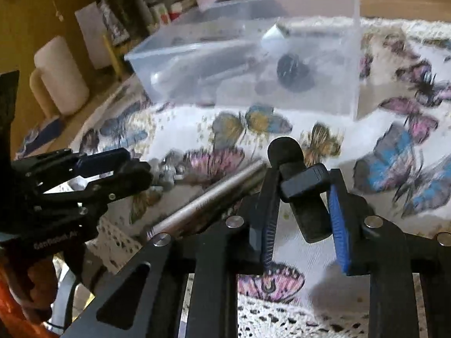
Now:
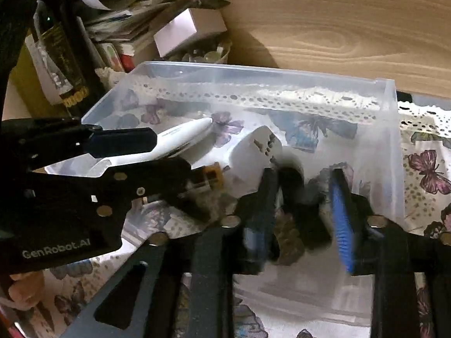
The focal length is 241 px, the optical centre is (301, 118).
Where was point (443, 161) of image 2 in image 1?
[409, 45]
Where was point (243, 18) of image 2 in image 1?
out of view
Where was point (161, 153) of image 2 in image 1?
[212, 54]
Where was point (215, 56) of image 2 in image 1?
hidden
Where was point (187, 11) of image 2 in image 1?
out of view
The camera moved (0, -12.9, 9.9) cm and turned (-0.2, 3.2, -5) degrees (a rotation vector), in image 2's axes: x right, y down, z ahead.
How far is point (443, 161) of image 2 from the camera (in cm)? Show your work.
Same point in image 1: (409, 45)
Lens distortion: too large to triangulate
Depth ≈ 20.2 cm
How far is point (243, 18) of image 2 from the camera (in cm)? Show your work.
Same point in image 1: out of view, so can't triangulate
Depth ≈ 30.1 cm
